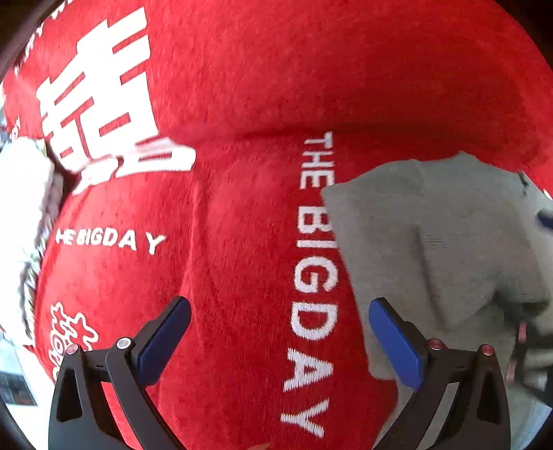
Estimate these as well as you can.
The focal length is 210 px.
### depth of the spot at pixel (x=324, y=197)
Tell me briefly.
The distance from the camera to the spot at pixel (x=324, y=197) is 0.188 m.

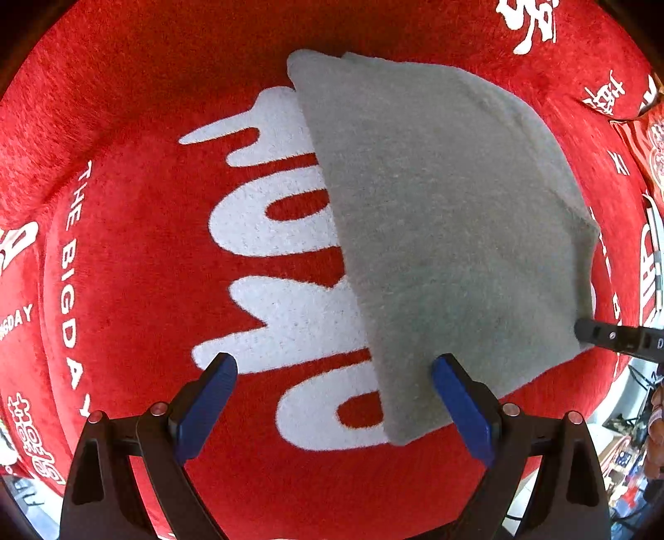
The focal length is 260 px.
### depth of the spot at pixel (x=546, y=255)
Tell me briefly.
The distance from the camera to the spot at pixel (x=546, y=255) is 0.134 m.

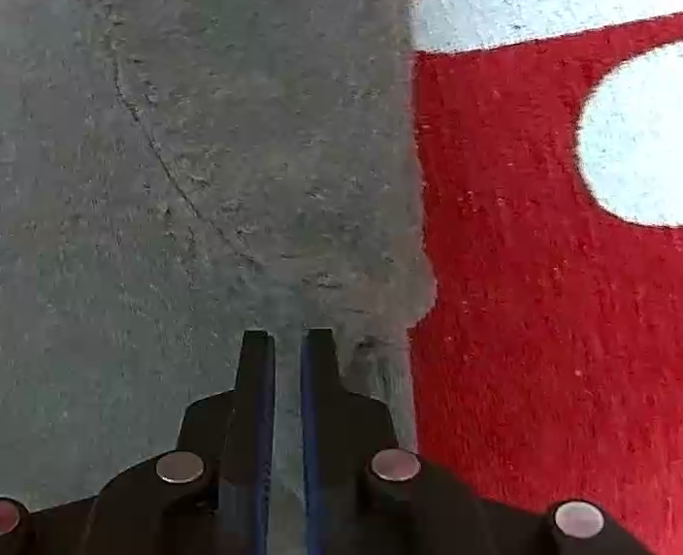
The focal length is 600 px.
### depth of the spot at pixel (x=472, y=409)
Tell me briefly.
The distance from the camera to the spot at pixel (x=472, y=409) is 0.178 m.

